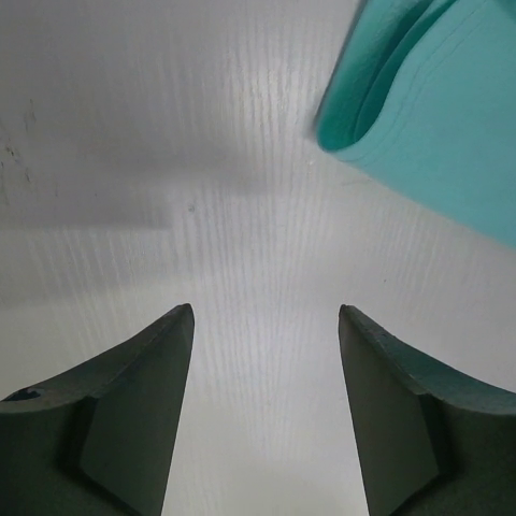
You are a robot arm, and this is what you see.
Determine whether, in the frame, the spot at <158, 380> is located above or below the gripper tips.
Below

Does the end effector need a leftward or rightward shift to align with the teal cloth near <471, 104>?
Right

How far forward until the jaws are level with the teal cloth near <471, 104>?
80 mm

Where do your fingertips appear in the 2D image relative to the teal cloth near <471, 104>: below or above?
Below

